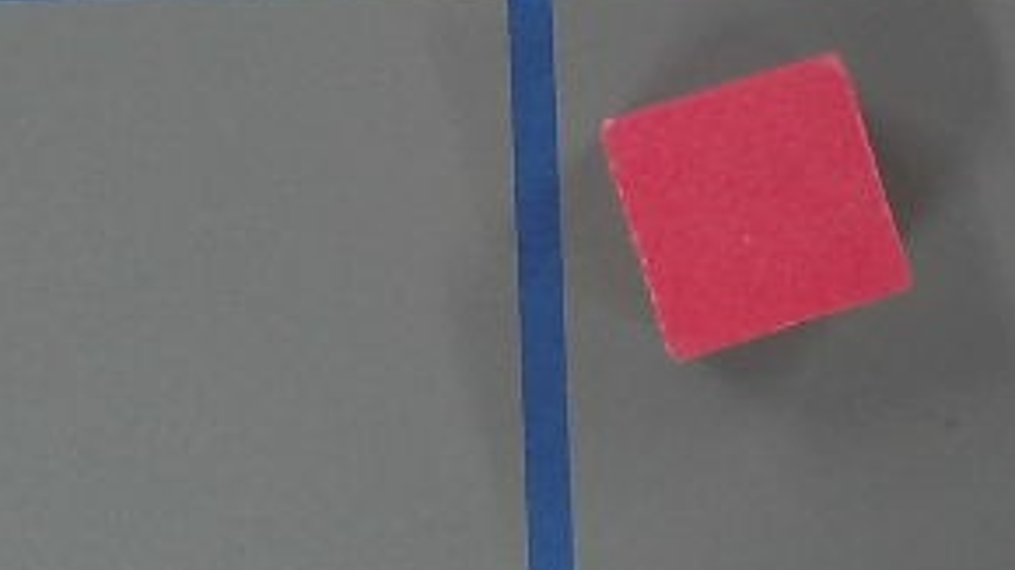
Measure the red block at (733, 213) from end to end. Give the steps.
Real size ~ 4.9 cm
Edges: (634, 244), (878, 168)
Size in pixels = sqrt((878 - 634)**2 + (244 - 168)**2) = 256 px
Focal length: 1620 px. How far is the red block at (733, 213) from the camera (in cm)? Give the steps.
Depth = focal length * real size / size in pixels = 1620 * 4.9 / 256 = 31.0 cm
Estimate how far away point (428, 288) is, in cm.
36.0
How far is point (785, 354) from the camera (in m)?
0.36
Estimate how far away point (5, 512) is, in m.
0.35
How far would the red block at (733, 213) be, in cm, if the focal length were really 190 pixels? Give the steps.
Depth = focal length * real size / size in pixels = 190 * 4.9 / 256 = 3.6 cm
